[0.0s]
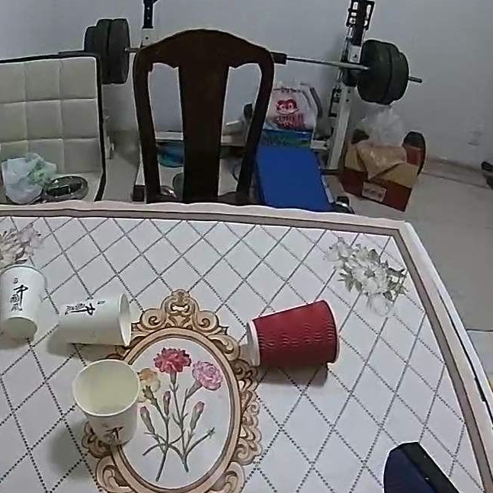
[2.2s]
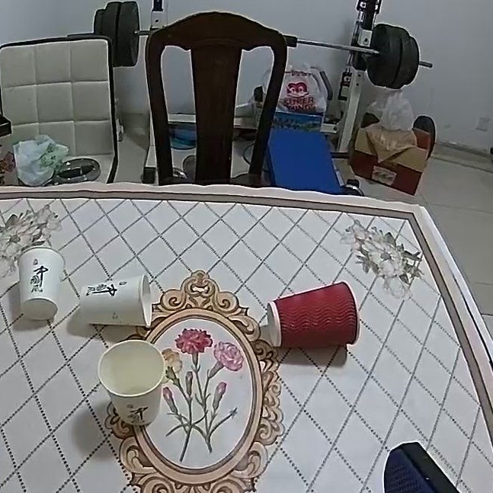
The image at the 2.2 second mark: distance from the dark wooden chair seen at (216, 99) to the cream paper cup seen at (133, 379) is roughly 108.6 cm
